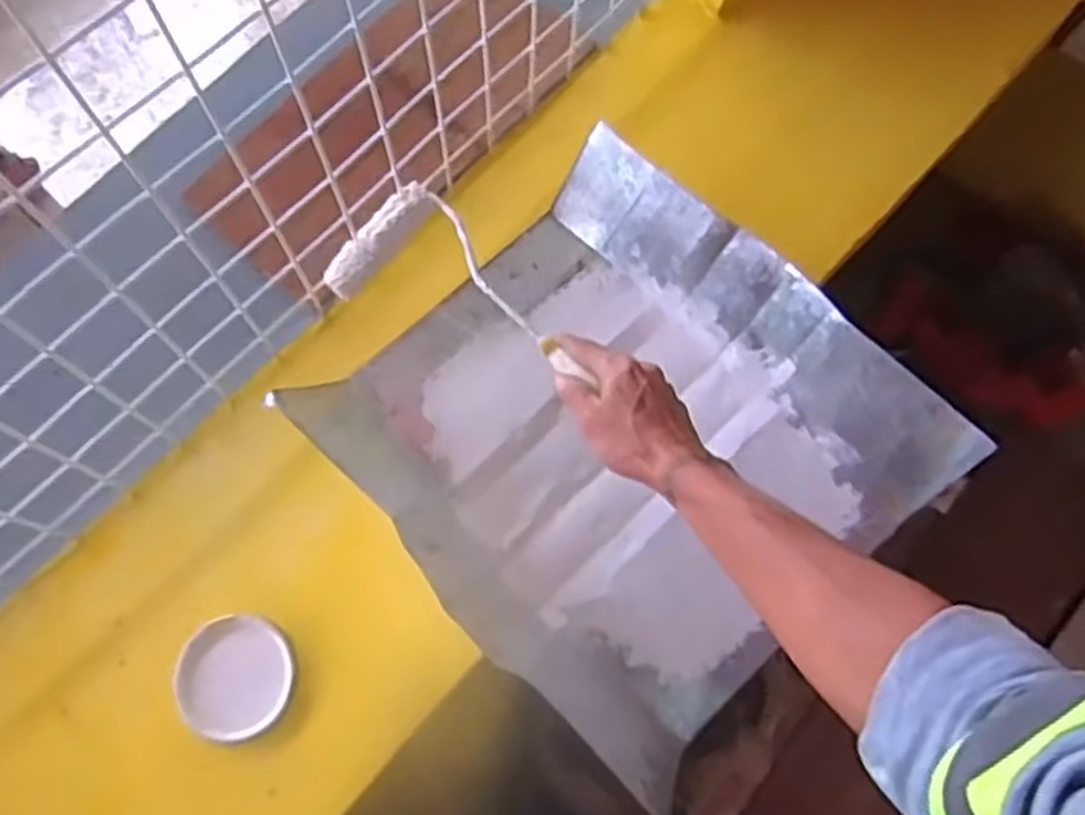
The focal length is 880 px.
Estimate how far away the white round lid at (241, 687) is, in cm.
68.9
